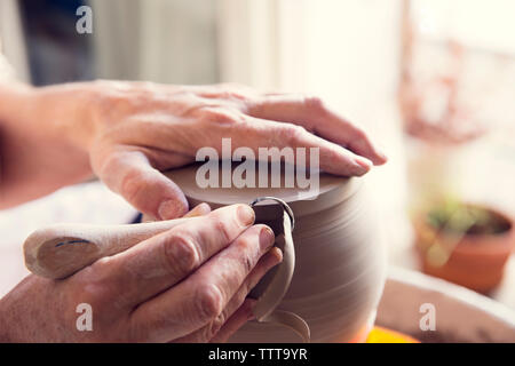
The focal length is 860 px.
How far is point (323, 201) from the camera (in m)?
0.588
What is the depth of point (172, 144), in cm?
64.1
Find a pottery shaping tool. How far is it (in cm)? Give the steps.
Location: (119, 238)
Edge pixels: (28, 238), (291, 277)
Size in pixels = sqrt((291 - 28)**2 + (277 - 238)**2) = 266 px
Real size ~ 16.4 cm
Depth = focal length * real size / size in pixels = 860 * 16.4 / 266 = 53.0 cm
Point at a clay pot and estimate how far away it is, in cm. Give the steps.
Location: (318, 256)
Edge pixels: (195, 167), (371, 325)
Size in pixels = sqrt((371 - 195)**2 + (325 - 167)**2) = 237 px
Real size ~ 16.7 cm
Depth = focal length * real size / size in pixels = 860 * 16.7 / 237 = 60.6 cm
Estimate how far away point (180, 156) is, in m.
0.644
